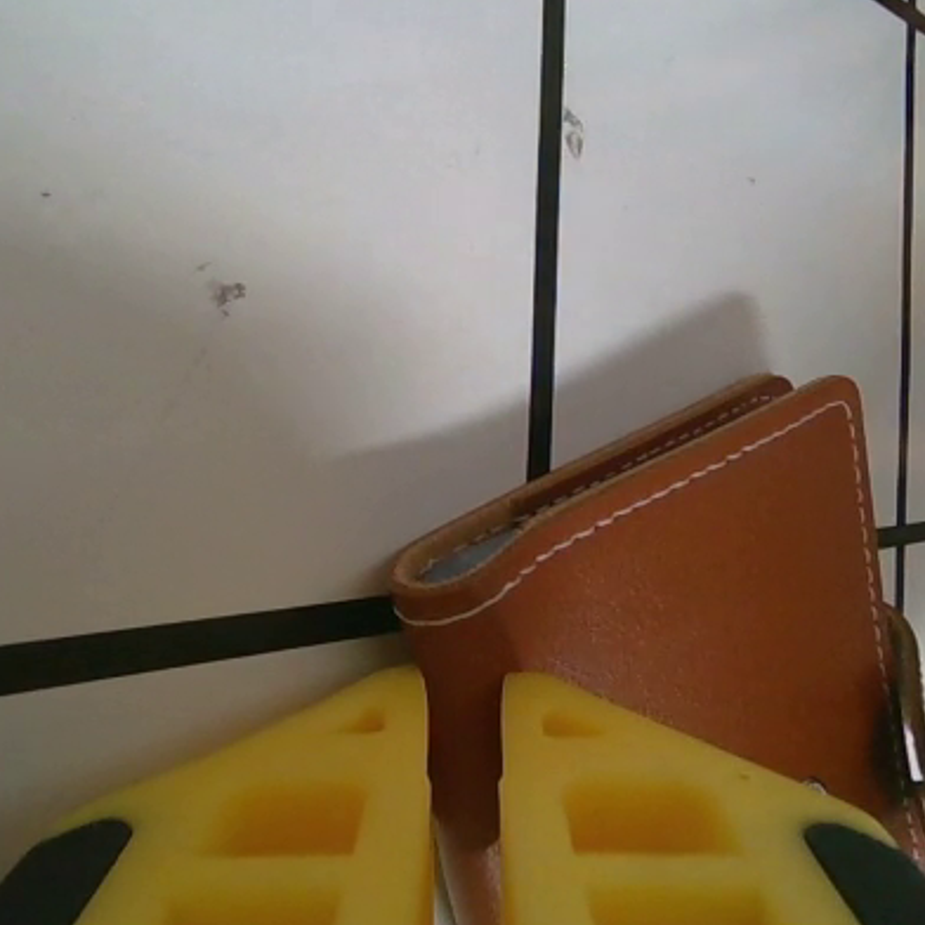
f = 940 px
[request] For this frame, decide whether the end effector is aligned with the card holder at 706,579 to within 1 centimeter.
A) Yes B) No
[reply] B) No
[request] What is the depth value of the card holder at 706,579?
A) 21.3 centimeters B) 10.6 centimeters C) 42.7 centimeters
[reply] B) 10.6 centimeters
